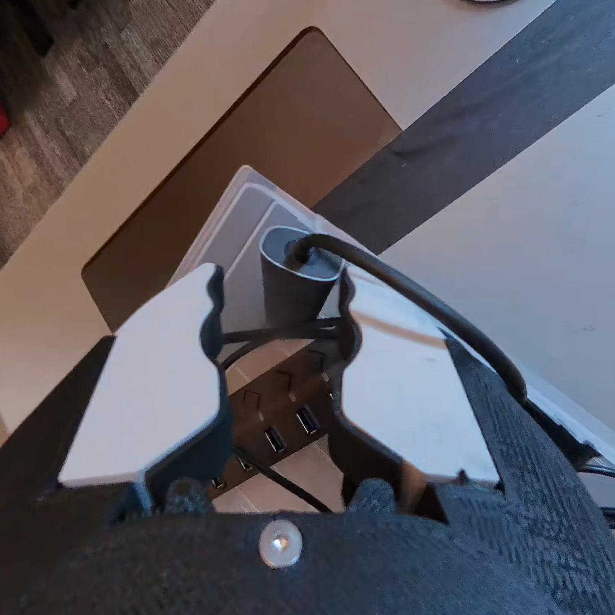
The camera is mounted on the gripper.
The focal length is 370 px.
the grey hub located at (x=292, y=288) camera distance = 12.9 cm
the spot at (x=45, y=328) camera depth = 31.3 cm
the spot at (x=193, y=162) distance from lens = 24.7 cm
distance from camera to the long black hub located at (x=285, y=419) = 20.5 cm
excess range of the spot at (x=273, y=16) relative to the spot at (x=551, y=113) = 3.7 cm
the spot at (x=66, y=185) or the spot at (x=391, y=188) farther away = The spot at (x=66, y=185)
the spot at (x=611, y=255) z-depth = 18.1 cm
